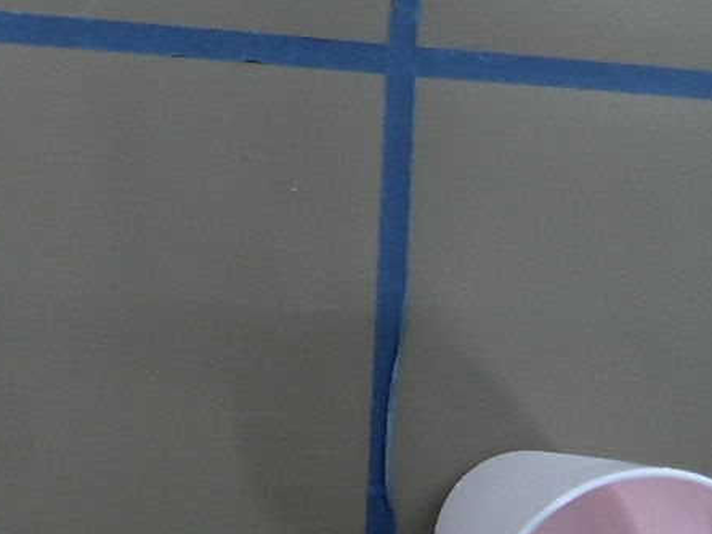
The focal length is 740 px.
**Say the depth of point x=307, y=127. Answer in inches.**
9.4 in

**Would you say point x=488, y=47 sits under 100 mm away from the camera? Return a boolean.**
false

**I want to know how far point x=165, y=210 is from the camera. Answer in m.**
0.232 m

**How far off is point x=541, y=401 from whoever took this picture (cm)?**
24.0 cm

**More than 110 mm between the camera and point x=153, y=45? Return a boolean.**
true

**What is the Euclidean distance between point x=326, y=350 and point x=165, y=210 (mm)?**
66 mm

